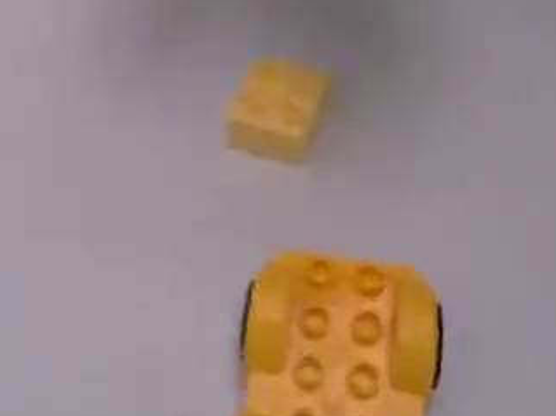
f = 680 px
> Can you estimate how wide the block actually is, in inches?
approximately 1.4 inches
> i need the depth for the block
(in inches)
approximately 10.7 inches
